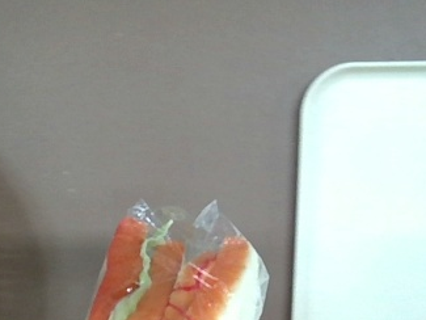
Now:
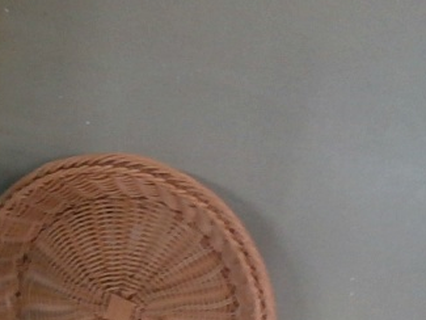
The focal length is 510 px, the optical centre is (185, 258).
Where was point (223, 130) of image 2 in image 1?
out of view
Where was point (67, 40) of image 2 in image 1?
out of view
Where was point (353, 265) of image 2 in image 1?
[62, 157]
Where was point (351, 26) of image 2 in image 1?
out of view
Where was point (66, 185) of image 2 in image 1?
out of view
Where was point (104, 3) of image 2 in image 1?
out of view
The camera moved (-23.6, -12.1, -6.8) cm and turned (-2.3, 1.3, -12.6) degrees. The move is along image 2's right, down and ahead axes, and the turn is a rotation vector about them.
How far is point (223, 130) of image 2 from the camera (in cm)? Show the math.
Same point in image 1: out of view, so can't triangulate
Depth ≈ 45.9 cm
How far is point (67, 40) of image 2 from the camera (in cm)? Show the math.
Same point in image 1: out of view, so can't triangulate
Depth ≈ 46.9 cm
